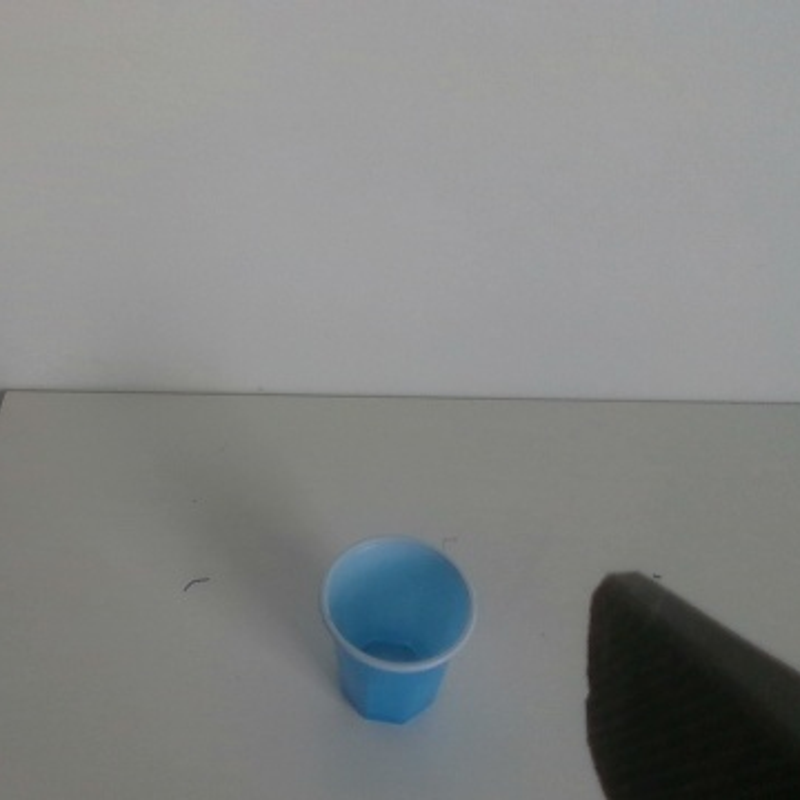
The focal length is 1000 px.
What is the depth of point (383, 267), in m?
0.58
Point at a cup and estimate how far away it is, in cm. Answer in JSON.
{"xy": [396, 598], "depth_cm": 50.2}
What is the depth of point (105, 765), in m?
0.49
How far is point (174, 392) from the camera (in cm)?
67.2
